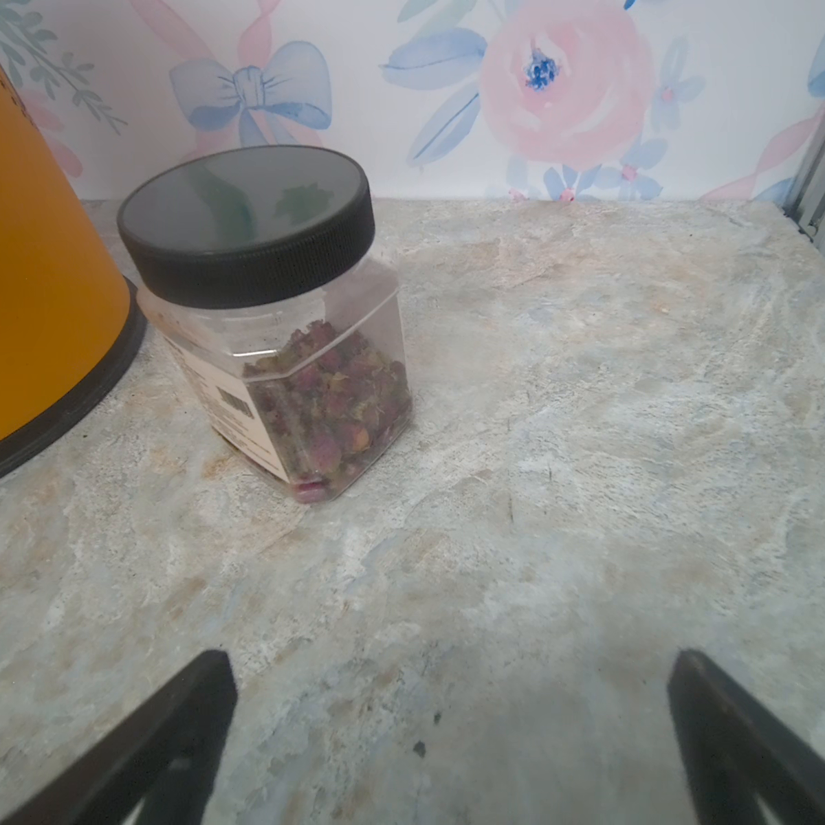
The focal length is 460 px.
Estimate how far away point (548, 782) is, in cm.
15.0
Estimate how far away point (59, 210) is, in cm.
25.7
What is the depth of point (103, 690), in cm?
17.0
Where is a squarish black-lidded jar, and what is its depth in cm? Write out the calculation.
Pixel: (282, 322)
Opposite edges: (176, 354), (399, 287)
Apparent span = sqrt((399 - 176)**2 + (354 - 287)**2) = 233 px
Physical span ~ 8.5 cm
Distance = focal length * physical span / apparent span = 460 * 8.5 / 233 = 16.8 cm
